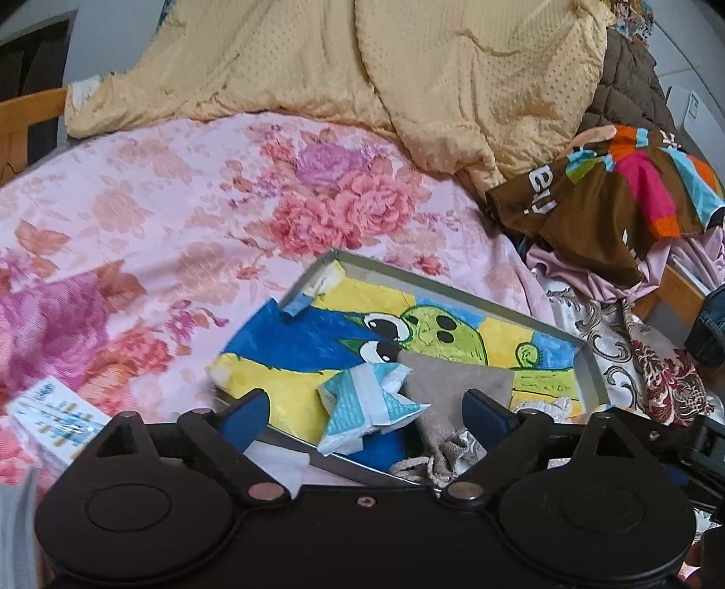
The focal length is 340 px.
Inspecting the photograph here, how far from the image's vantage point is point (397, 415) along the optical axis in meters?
0.193

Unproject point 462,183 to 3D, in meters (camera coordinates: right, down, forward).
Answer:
(0.187, -0.253, 0.614)

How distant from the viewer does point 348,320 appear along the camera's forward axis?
1.145 ft

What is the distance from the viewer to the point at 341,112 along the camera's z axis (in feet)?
1.891

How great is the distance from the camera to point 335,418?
0.644 ft

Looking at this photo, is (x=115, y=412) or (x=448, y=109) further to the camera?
(x=448, y=109)

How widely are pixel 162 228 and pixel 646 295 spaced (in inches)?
28.27

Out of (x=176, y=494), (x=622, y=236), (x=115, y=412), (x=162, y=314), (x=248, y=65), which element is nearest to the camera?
(x=176, y=494)

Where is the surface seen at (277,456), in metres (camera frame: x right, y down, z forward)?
(-0.049, 0.079, 0.169)

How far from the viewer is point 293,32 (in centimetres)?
56.3

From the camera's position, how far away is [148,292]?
0.262 m

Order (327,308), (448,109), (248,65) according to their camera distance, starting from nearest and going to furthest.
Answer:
(327,308) → (248,65) → (448,109)

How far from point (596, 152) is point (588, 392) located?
483mm

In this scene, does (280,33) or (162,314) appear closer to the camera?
(162,314)

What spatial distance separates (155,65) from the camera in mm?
552

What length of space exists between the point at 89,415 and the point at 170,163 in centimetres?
39.5

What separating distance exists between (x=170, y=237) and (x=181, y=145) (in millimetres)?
236

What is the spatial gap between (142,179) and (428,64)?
709 mm

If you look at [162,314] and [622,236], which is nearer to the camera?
[162,314]

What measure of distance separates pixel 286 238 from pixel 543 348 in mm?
361

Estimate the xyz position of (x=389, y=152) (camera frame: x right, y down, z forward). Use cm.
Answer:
(4.3, -30.6, 59.5)

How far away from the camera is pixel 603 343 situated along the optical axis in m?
0.366

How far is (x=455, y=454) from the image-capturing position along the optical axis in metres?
0.193
